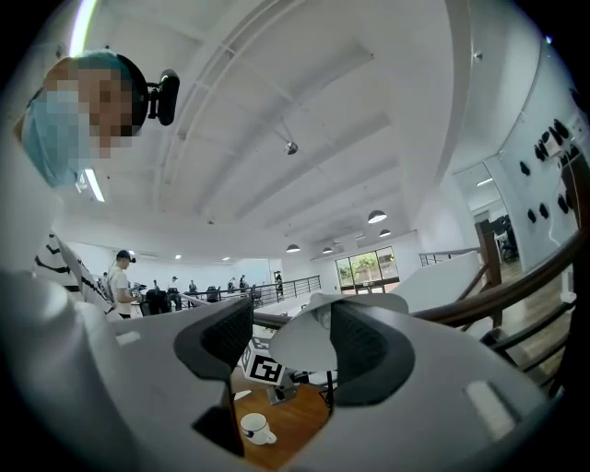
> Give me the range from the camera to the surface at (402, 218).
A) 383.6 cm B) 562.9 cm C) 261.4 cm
B
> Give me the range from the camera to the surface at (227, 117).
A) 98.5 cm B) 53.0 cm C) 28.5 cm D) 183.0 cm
D
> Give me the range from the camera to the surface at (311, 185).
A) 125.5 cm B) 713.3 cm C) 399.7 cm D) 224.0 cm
C
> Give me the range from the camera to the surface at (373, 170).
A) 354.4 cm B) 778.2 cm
A
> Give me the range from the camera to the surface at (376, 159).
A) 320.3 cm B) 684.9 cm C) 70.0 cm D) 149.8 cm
A
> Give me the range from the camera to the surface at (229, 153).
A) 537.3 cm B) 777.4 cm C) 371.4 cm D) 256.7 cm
D
